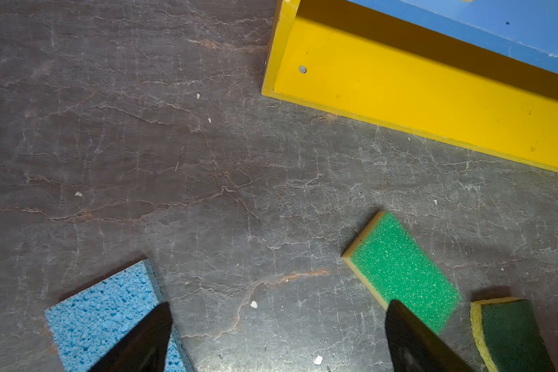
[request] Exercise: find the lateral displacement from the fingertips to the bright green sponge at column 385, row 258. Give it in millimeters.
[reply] right by 110
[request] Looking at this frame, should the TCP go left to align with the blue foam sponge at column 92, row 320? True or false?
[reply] True
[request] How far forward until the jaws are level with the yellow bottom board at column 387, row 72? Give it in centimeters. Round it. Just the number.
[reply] 27
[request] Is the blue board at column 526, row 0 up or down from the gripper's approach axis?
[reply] up
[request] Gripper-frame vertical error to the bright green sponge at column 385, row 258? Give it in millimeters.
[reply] down by 95
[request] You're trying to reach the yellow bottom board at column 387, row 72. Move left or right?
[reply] right
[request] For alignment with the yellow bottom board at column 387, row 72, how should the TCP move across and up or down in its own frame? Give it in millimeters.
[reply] right by 140; up by 58
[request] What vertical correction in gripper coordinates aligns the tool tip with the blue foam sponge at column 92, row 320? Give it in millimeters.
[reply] down by 95
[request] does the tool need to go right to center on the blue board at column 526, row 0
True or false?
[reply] True
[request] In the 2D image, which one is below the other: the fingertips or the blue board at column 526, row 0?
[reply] The fingertips
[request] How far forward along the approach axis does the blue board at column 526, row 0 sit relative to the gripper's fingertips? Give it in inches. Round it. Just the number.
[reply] 6
